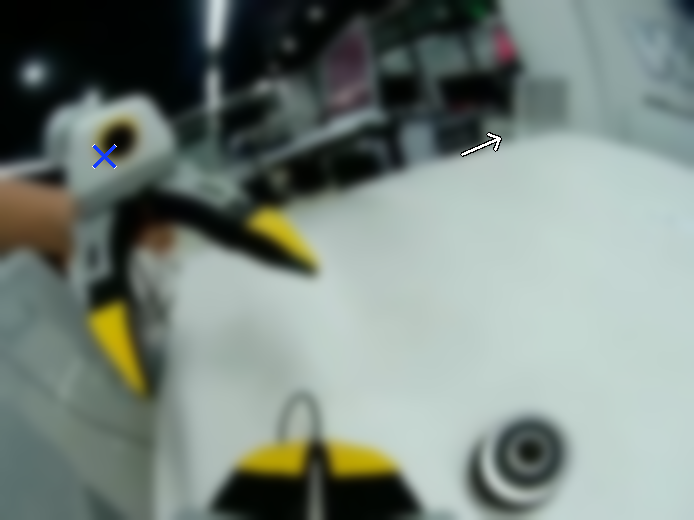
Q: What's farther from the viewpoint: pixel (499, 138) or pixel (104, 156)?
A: Pixel (499, 138)
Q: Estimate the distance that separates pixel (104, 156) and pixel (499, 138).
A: 1.90 m
